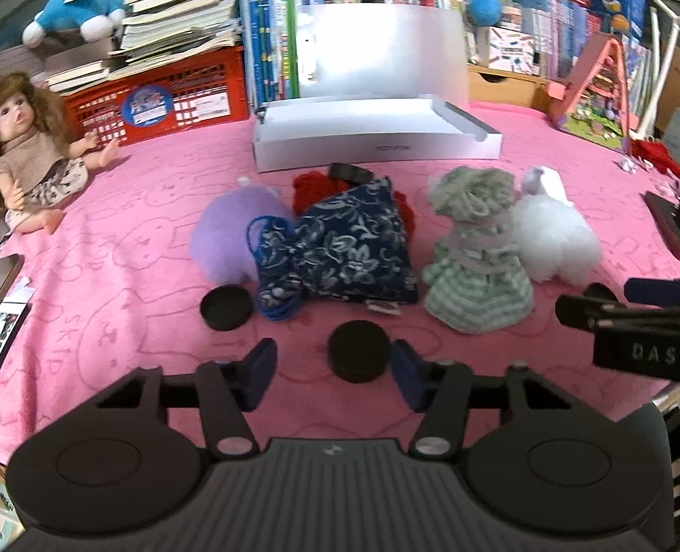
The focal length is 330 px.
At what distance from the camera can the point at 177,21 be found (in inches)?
15.32

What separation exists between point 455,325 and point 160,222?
26.7cm

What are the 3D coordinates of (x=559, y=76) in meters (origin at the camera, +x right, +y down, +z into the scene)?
(0.535, -0.479, 0.571)

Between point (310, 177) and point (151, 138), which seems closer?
point (310, 177)

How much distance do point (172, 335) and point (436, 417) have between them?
0.169 m

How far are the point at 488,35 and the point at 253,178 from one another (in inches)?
22.85

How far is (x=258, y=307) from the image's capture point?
0.198 m

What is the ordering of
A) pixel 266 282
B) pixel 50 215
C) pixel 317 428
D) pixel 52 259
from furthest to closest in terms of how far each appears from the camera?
pixel 50 215 → pixel 52 259 → pixel 266 282 → pixel 317 428

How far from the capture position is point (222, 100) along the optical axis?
50.2 cm

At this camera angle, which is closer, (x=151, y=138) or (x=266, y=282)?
(x=266, y=282)

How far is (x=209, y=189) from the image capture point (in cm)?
32.2

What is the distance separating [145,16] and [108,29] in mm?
71

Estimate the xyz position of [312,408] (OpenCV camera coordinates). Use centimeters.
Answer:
(-1.3, 6.5, 15.5)

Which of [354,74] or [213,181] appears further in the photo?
[354,74]

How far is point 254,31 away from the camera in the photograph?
1.475ft

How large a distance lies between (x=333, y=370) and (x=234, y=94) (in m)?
0.525

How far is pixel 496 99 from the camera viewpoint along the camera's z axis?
57.8cm

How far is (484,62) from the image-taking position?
21.77 inches

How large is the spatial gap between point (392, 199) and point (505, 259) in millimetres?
75

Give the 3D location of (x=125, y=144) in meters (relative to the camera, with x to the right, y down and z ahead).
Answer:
(-0.409, -0.250, 0.507)

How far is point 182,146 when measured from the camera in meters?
0.445

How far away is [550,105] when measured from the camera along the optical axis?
567 millimetres

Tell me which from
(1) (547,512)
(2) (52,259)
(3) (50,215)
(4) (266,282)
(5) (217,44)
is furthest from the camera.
(5) (217,44)
